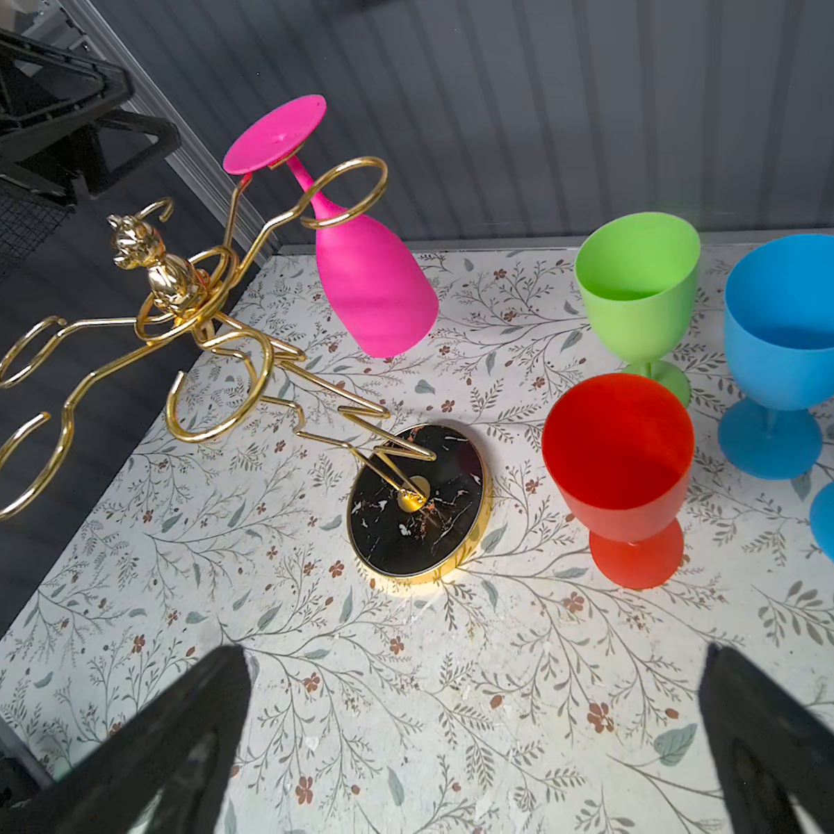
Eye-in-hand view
**With y measured downward from the top of the image, whose center has the higher y number, the red goblet or the blue cup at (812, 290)? Format: JSON**
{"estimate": "the red goblet"}

**When passing the blue cup over to the red goblet, does the object travel rightward in the photo? Format: JSON**
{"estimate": "no"}

**Where would you grab the red goblet, its left or right side, to pull it out toward the nearest side edge of the image? Format: JSON**
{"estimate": "right"}

**To approach the blue cup from its side facing toward the gripper, should you come in from the right or left, in the camera's view? Format: JSON**
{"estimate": "left"}

